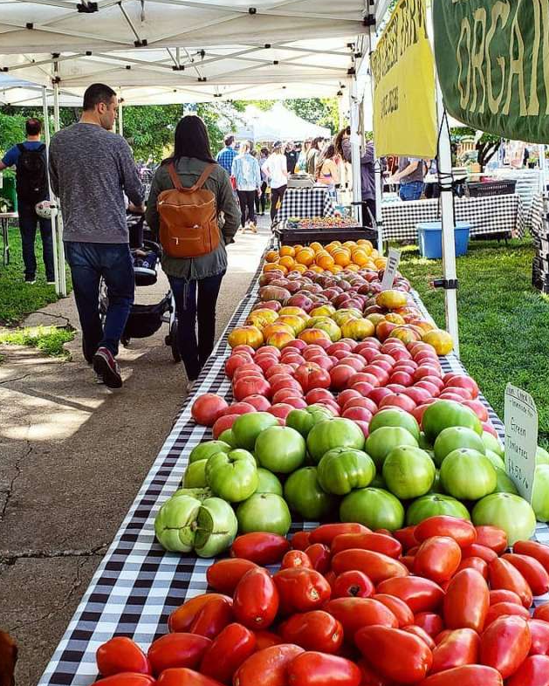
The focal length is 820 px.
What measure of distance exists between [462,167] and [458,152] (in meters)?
6.93

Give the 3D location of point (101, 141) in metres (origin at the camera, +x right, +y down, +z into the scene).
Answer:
(-1.18, -1.37, 5.47)

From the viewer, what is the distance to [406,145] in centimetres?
436

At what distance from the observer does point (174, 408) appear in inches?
230

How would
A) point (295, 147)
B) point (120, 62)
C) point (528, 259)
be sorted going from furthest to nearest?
1. point (295, 147)
2. point (528, 259)
3. point (120, 62)

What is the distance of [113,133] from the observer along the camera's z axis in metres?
5.60

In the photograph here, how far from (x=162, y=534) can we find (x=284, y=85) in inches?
424

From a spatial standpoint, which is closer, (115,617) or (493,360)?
(115,617)

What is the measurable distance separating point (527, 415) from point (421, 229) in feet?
36.0

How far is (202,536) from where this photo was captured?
1841mm

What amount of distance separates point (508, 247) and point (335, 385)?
11.7 meters

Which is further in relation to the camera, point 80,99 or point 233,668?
point 80,99

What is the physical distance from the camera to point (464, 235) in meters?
12.2

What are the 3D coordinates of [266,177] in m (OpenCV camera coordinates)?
(-0.23, -4.77, 23.35)

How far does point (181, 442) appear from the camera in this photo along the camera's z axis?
103 inches

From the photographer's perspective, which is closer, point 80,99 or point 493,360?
point 493,360

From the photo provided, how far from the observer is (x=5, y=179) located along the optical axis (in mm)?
16276

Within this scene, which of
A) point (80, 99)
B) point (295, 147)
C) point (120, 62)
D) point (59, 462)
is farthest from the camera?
point (295, 147)

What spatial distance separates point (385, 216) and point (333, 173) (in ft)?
14.8

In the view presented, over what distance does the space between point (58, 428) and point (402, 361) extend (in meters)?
3.11

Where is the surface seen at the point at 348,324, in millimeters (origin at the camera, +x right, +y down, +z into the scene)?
(347, -90, 3842)

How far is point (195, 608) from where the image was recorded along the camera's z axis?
4.93ft

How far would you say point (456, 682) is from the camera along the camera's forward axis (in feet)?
3.92
